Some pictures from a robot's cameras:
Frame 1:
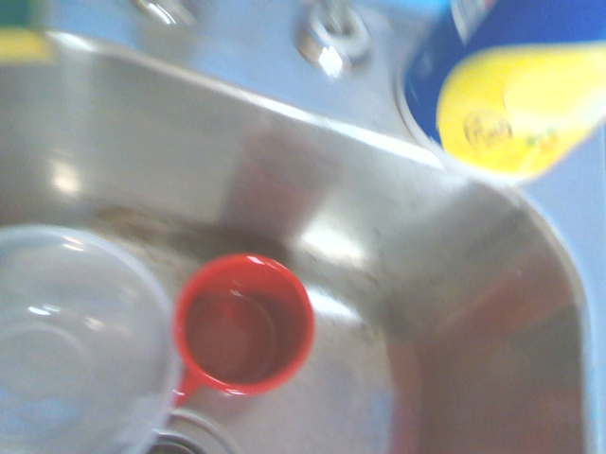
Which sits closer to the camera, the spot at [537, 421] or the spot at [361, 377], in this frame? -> The spot at [537, 421].
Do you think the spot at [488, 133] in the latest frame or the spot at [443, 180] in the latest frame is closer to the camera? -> The spot at [488, 133] in the latest frame.
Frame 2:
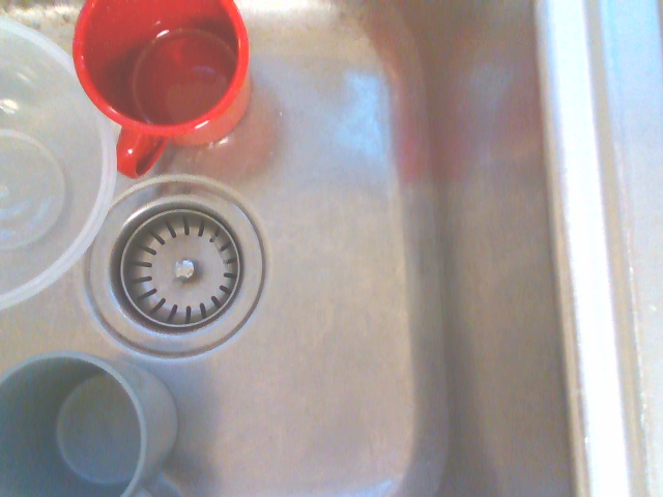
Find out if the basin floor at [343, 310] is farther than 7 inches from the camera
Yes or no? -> Yes.
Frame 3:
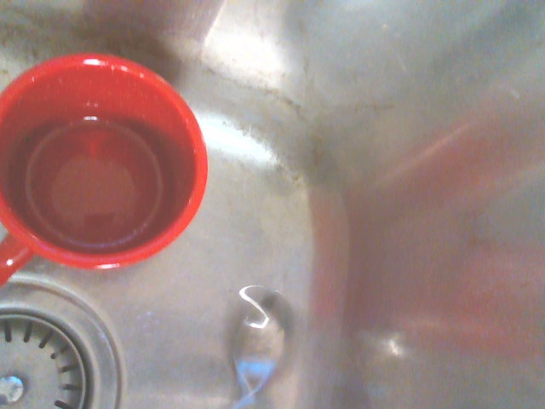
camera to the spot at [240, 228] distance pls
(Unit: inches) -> 11.8 inches.
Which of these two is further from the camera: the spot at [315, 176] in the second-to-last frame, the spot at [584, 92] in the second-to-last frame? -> The spot at [315, 176] in the second-to-last frame.
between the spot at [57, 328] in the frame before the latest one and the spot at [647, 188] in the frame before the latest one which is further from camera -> The spot at [57, 328] in the frame before the latest one.
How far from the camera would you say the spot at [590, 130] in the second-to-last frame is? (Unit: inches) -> 8.3 inches.
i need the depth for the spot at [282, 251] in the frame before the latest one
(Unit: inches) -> 15.3 inches.
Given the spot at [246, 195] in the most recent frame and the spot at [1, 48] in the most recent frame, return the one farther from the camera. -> The spot at [246, 195] in the most recent frame.
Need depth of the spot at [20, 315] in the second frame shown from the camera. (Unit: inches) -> 15.3 inches.
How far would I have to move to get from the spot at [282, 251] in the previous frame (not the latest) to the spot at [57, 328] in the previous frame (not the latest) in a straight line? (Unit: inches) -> 5.7 inches.
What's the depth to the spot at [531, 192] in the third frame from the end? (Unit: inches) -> 12.1 inches.
